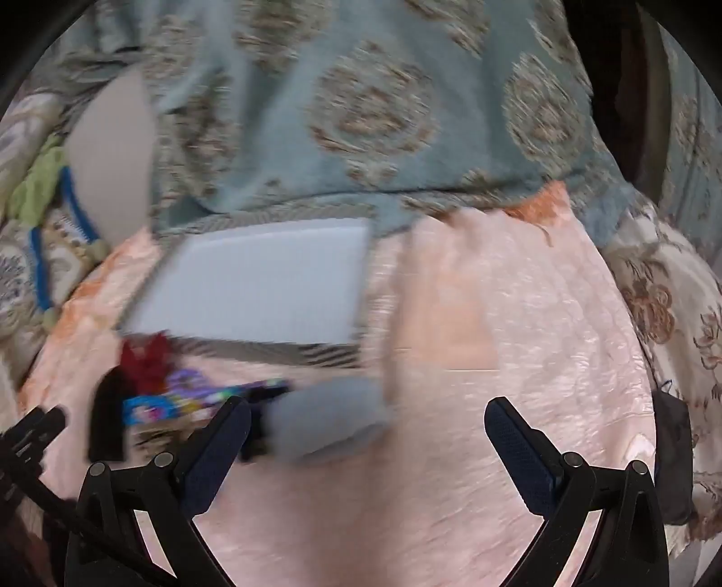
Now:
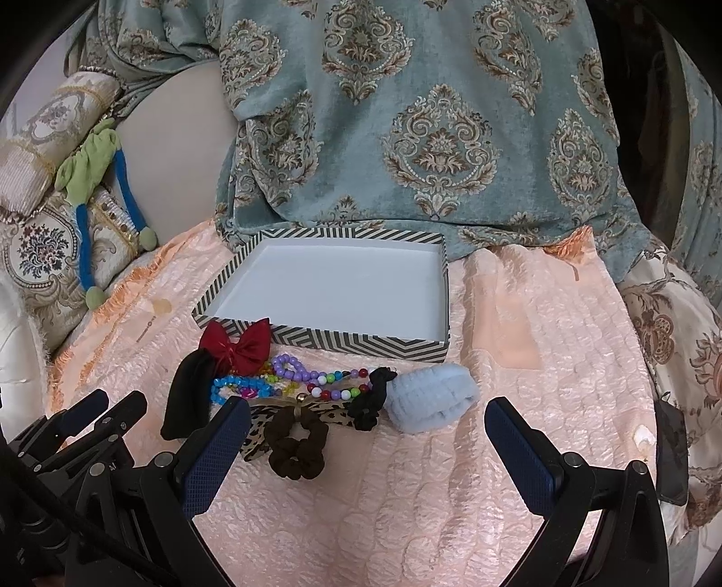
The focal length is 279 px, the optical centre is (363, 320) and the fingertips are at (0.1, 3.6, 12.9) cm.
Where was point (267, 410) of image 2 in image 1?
[164, 434]
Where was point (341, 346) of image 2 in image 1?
[242, 355]
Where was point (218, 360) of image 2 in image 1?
[127, 379]
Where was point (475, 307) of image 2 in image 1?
[406, 292]
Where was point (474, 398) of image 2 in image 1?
[383, 424]
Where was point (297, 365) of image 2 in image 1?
[199, 379]
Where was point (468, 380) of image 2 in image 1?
[372, 400]
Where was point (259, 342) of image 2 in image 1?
[156, 357]
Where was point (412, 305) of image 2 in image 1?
[330, 295]
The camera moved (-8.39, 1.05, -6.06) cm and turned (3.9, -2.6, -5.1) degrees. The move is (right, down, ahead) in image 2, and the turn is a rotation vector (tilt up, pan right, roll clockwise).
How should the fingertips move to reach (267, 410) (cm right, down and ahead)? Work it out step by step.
Same point in image 1: (164, 434)
Lens distortion: too large to triangulate
Depth ≈ 24.7 cm
Right of the camera ≈ -9.2 cm
Down from the camera ≈ 8.6 cm
From the fingertips = (right, down, depth) − fingertips = (-9.2, 8.6, 24.7) − (0.1, 3.6, 12.9) = (-9.3, 5.0, 11.8) cm
Between the fingers? no
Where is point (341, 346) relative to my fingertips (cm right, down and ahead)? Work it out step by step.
Same point in image 1: (242, 355)
Lens distortion: too large to triangulate
Depth ≈ 30.5 cm
Right of the camera = (x − centre x) × depth ÷ focal length = (341 − 363) × 30.5 ÷ 279 = -2.4 cm
Down from the camera = (y − centre y) × depth ÷ focal length = (346 − 320) × 30.5 ÷ 279 = 2.8 cm
From the fingertips = (right, down, depth) − fingertips = (-2.4, 2.8, 30.5) − (0.1, 3.6, 12.9) = (-2.5, -0.8, 17.6) cm
Between the fingers? no
